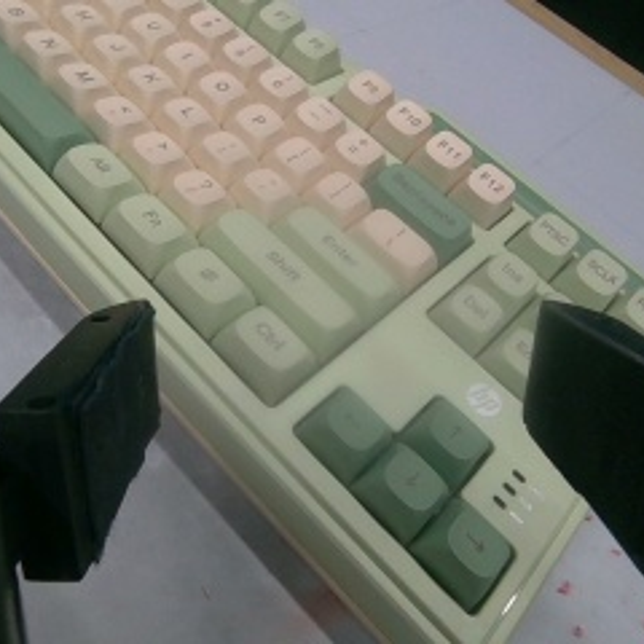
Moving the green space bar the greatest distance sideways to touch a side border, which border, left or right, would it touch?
right

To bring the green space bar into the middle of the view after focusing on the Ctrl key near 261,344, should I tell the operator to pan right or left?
left

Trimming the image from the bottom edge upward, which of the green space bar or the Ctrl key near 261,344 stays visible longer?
the green space bar

